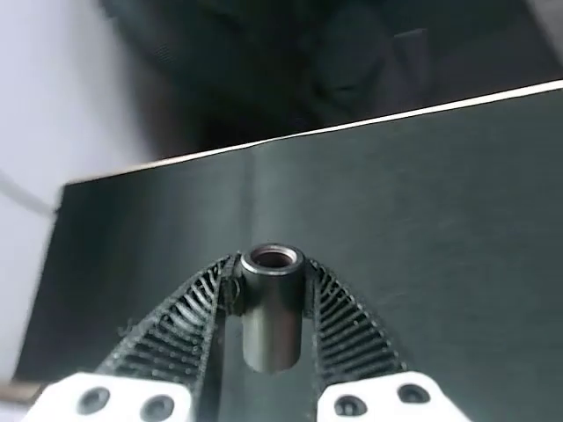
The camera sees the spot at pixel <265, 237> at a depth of 38.5 centimetres.
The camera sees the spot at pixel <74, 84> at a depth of 56.4 centimetres.
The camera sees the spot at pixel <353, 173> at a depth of 36.9 centimetres.
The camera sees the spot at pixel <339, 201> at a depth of 36.5 centimetres.
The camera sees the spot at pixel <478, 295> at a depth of 29.4 centimetres.
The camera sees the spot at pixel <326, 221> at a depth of 36.4 centimetres.
